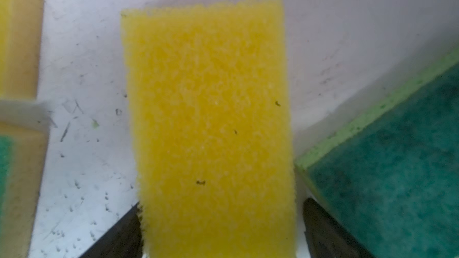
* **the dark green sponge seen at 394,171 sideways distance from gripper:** right: 0.07m
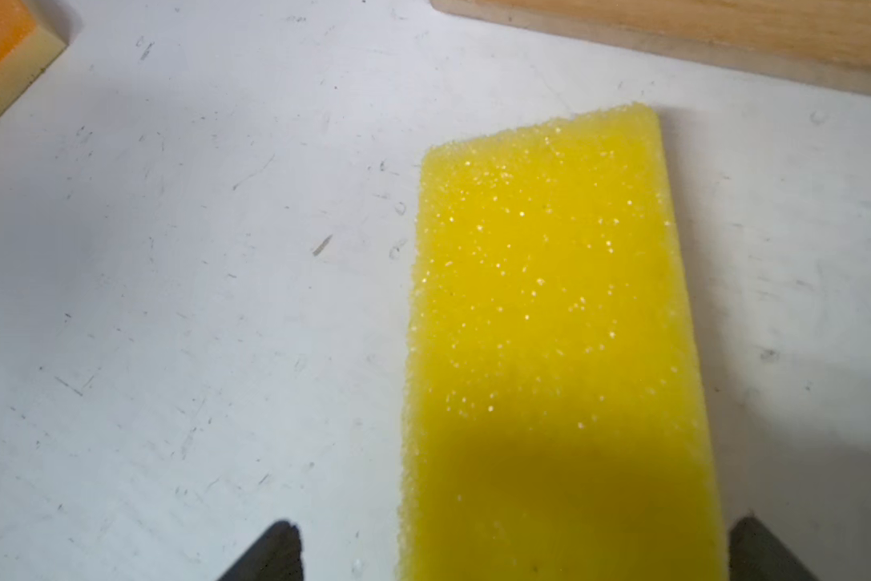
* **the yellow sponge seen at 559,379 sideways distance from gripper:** right: 0.01m
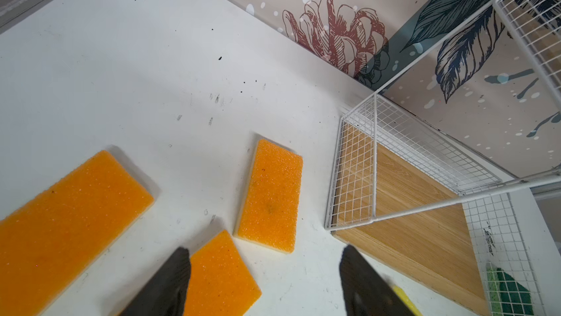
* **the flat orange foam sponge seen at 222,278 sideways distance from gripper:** left: 0.04m
